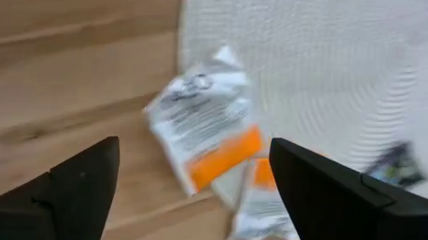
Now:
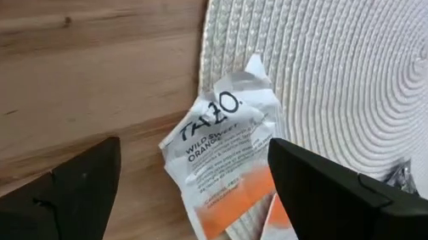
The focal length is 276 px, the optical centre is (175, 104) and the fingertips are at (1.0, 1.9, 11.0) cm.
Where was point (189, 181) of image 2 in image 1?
[175, 141]
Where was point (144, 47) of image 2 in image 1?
[136, 42]
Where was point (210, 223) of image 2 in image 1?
[196, 176]
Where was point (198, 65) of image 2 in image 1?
[175, 55]
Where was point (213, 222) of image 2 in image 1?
[199, 176]
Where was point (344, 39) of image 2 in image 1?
[316, 30]
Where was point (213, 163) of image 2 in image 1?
[194, 129]
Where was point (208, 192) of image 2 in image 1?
[193, 151]
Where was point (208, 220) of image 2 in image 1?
[195, 174]
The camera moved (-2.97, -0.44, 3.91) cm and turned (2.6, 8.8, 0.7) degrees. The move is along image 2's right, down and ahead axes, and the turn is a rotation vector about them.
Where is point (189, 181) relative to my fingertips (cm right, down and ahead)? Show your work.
Same point in image 1: (175, 141)
Lens distortion: small
Corrected for the turn = (175, 141) rotated by (-2.6, -8.8, -0.7) degrees = (133, 155)
Parallax in x = 133 − 189 = -56 px
Pixels from centre = 133 − 175 = -42 px
Depth = (focal length × move right − pixels from centre × move ahead) ÷ parallax = (276 × (-2.97) − (-42) × 3.91) ÷ (-56) = (-819.72 − (-164.22)) ÷ (-56) = -655.5 ÷ (-56) = 11.7 cm
Right of the camera = (x − centre x) × depth ÷ focal length = (189 − 175) × 11.7 ÷ 276 = 0.6 cm
Down from the camera = (y − centre y) × depth ÷ focal length = (181 − 104) × 11.7 ÷ 276 = 3.3 cm
Offset = (right, down, depth) − fingertips = (0.6, 3.3, 11.7) − (1.0, 1.9, 11.0) = (-0.4, 1.4, 0.7) cm
Between the fingers? maybe
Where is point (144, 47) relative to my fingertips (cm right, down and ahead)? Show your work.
Same point in image 1: (136, 42)
Lens distortion: small
Corrected for the turn = (136, 42) rotated by (-2.6, -8.8, -0.7) degrees = (91, 54)
Parallax in x = 91 − 144 = -53 px
Pixels from centre = 91 − 175 = -84 px
Depth = (focal length × move right − pixels from centre × move ahead) ÷ parallax = (276 × (-2.97) − (-84) × 3.91) ÷ (-53) = (-819.72 − (-328.44)) ÷ (-53) = -491.28 ÷ (-53) = 9.3 cm
Right of the camera = (x − centre x) × depth ÷ focal length = (144 − 175) × 9.3 ÷ 276 = -1.0 cm
Down from the camera = (y − centre y) × depth ÷ focal length = (47 − 104) × 9.3 ÷ 276 = -1.9 cm
Offset = (right, down, depth) − fingertips = (-1.0, -1.9, 9.3) − (1.0, 1.9, 11.0) = (-2.0, -3.8, -1.7) cm
Between the fingers? no
